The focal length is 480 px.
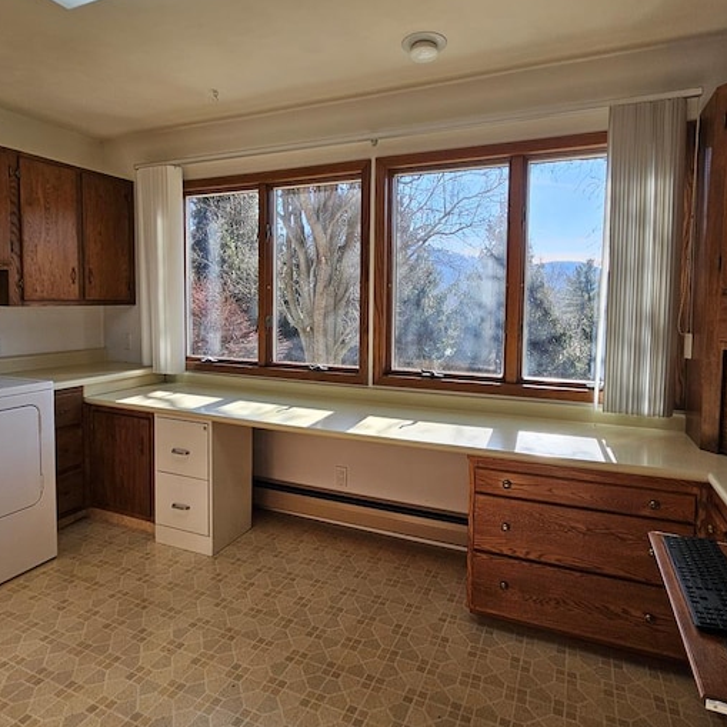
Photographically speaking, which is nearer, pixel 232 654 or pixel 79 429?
pixel 232 654

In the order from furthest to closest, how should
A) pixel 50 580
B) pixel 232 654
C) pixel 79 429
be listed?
pixel 79 429, pixel 50 580, pixel 232 654

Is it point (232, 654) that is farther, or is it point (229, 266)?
point (229, 266)

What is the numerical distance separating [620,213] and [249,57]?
1.92 metres

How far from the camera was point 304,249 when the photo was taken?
3.06 meters

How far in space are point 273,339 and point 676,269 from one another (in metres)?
2.30

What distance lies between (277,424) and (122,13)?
74.8 inches

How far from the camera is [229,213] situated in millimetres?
3293

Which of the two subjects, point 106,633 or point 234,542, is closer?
point 106,633

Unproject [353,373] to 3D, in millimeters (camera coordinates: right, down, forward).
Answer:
(-65, 51, 2978)

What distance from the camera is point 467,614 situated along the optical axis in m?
2.27

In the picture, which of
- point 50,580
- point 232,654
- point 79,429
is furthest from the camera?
point 79,429

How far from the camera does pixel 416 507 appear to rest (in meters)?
2.86

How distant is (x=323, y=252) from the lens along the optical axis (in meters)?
3.01

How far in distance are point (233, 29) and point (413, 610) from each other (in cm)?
271

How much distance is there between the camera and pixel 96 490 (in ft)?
10.2

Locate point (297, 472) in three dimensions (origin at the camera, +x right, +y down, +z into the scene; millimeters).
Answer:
(-427, 686, 3147)

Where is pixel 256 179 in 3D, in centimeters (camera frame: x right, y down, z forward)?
(-72, -124, 311)

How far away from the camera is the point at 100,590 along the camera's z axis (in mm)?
2396

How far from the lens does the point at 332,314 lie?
9.97 feet

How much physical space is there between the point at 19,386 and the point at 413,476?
216cm

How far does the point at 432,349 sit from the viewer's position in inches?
110

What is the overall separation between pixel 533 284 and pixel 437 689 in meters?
1.86
